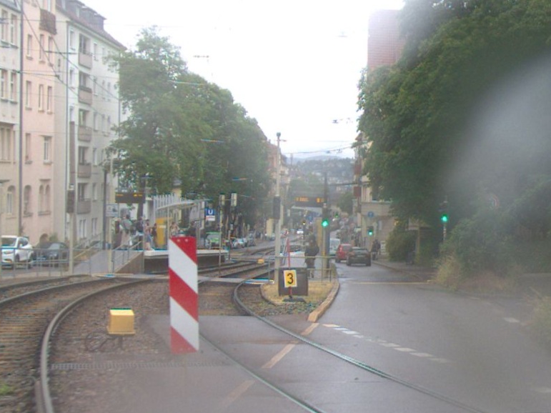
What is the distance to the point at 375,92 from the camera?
55507 mm

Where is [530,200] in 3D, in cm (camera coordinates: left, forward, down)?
(-775, 3453, -18)

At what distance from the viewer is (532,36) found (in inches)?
1307

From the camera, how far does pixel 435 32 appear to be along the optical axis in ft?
169

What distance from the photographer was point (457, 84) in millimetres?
49921

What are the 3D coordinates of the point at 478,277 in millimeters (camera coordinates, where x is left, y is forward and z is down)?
(-6131, 34445, 2040)

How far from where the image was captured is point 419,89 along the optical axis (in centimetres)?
5402

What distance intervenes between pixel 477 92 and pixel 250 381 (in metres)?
39.9

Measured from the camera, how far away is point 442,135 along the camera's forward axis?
50958mm

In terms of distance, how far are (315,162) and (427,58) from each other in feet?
138

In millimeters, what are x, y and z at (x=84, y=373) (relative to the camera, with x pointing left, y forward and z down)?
(2015, 12604, 1701)

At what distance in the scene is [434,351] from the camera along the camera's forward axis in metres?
14.8

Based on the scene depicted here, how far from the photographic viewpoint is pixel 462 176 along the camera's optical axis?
56.3m

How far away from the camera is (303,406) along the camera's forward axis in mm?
9892
